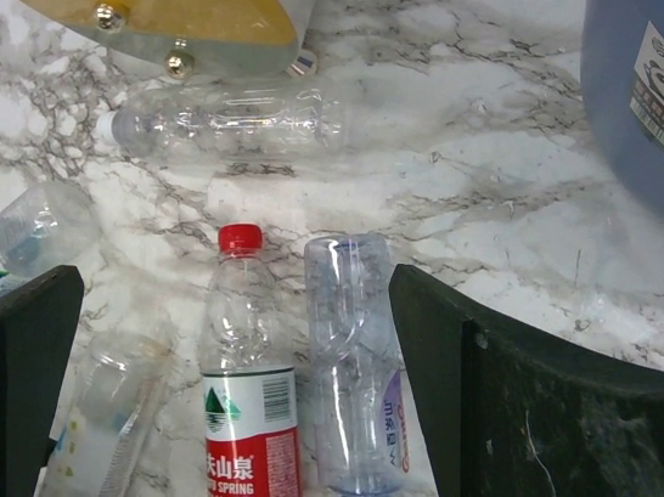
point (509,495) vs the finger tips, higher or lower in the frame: lower
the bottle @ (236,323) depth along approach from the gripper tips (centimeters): 11.2
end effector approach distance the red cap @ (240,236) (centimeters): 14.2
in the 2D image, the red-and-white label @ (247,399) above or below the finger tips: below
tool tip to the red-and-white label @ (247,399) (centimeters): 20.7
